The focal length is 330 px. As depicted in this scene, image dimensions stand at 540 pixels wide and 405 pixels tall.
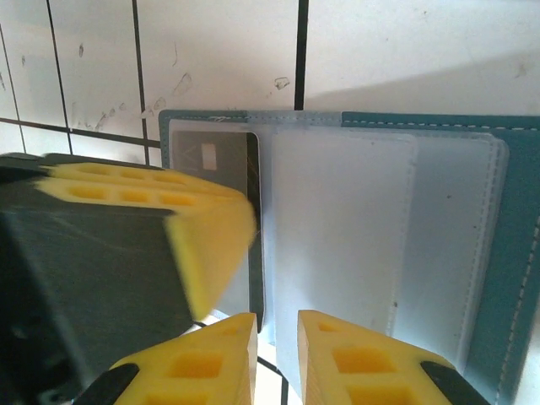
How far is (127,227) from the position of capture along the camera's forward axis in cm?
8.1

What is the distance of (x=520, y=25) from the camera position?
3.11 inches

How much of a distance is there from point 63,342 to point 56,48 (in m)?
0.223

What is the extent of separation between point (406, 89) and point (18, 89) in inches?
12.75

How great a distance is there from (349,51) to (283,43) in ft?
0.086

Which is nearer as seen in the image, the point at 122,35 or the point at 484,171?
the point at 484,171

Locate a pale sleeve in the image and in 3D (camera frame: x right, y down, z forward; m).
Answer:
(337,229), at (0.024, 0.008, 0.116)

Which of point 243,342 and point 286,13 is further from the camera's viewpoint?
point 286,13

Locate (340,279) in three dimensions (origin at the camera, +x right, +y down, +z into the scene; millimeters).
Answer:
(25, 26, 119)

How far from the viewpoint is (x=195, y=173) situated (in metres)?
0.153

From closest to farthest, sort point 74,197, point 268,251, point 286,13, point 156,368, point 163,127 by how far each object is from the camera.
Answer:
1. point 156,368
2. point 74,197
3. point 286,13
4. point 268,251
5. point 163,127

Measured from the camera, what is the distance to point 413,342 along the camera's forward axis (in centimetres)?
10.7

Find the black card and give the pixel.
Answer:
(221, 156)

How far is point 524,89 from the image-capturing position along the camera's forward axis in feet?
0.266

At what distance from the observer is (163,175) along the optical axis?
12.2 cm

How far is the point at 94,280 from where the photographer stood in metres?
0.081

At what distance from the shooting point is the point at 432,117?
0.094 m

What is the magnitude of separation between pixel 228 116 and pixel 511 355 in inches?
5.03

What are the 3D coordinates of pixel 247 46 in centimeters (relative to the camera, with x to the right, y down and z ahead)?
(-0.9, -6.2, 12.9)
